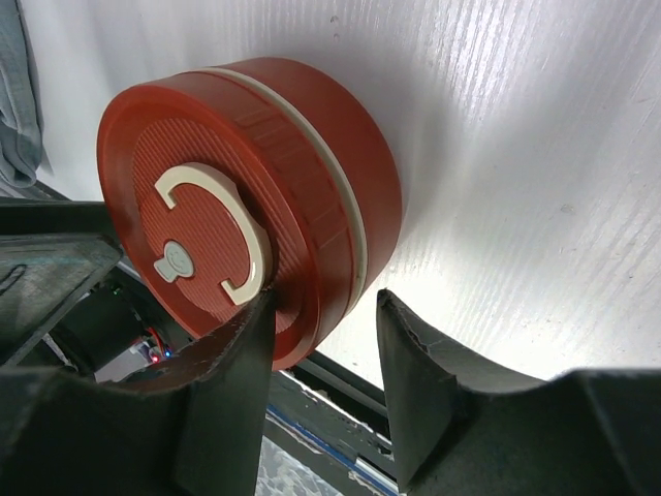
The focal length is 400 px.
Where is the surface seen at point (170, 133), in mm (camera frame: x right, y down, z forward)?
(-54, -39, 137)

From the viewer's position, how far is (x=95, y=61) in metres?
0.238

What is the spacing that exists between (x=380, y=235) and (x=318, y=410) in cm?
19.4

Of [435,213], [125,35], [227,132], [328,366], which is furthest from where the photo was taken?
[328,366]

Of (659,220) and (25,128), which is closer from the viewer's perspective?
(659,220)

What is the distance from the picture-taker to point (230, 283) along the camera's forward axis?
15.2 cm

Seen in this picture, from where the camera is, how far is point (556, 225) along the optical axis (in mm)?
137

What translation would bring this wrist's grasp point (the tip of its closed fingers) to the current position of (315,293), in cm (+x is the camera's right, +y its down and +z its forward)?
(-0.3, -0.3, -2.1)

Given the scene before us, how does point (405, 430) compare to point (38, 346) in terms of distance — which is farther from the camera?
point (38, 346)

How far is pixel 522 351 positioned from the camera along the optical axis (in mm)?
171

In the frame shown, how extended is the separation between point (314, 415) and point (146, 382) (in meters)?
0.261

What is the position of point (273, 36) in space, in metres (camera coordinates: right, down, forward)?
(-0.023, -0.086, 0.162)

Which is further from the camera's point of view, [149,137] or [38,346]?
[38,346]

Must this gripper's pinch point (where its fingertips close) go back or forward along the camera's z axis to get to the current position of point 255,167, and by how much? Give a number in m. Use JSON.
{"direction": "back", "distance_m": 0.033}

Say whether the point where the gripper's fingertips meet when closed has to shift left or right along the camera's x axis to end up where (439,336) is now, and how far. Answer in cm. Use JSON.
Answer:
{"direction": "right", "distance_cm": 2.8}

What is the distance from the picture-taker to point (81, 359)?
0.329 metres

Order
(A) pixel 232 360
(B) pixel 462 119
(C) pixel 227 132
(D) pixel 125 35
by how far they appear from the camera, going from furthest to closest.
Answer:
1. (D) pixel 125 35
2. (B) pixel 462 119
3. (C) pixel 227 132
4. (A) pixel 232 360

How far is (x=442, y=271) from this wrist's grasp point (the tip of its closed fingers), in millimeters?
56

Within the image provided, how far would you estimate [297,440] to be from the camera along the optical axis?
338 mm

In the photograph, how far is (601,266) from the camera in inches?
5.32

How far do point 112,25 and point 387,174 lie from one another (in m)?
0.177

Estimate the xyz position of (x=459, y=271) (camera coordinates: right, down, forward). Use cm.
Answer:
(5.4, 0.9, 16.9)

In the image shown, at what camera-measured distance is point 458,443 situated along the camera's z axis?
5.8 cm

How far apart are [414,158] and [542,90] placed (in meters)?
0.048

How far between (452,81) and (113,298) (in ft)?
1.134

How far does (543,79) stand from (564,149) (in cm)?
2.2

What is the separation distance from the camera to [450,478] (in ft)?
0.218
